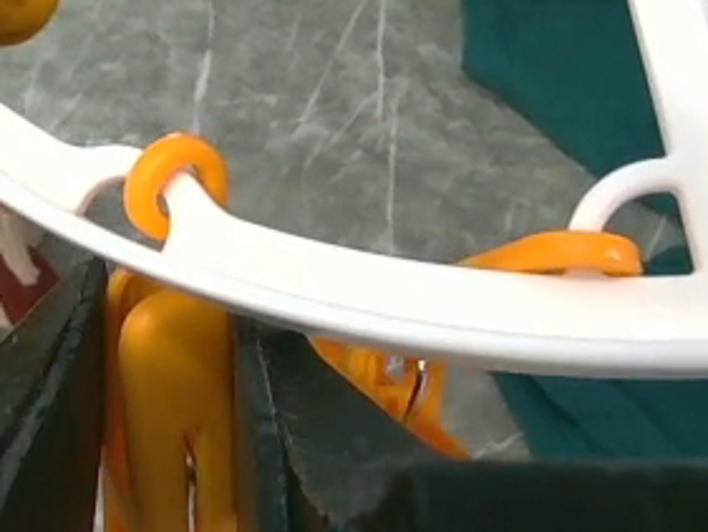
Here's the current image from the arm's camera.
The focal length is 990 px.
- how far away is the point at [210, 39] from the point at [366, 195]
(Unit: cm) Round it. Answer in a sentence.
- The segment joining the point at [366, 195] and the point at [210, 39] has a length of 12 centimeters.
- Let me know the depth of the point at [26, 381]. (Unit: cm) Round it. Answer in a sentence.
- The distance between the lens and the point at [26, 381] is 10 centimeters.
- Estimate the distance from the camera to the point at [210, 39]. (Unit: cm) Round it. Answer in a sentence.
- From where the picture was taken, the point at [210, 39] is about 54 centimeters away.
